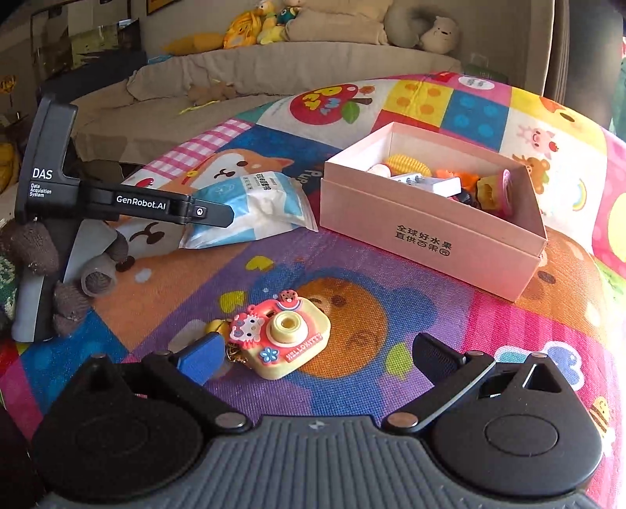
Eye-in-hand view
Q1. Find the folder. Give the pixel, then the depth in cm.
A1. I can't tell, because I don't see any folder.

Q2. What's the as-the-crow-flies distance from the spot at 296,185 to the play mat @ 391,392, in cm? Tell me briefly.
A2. That's roughly 22.1 centimeters.

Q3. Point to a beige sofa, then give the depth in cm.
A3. 297,63, 105.0 centimeters

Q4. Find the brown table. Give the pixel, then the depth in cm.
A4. I can't see the brown table here.

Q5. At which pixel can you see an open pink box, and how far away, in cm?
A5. 430,235, 22.1 centimeters

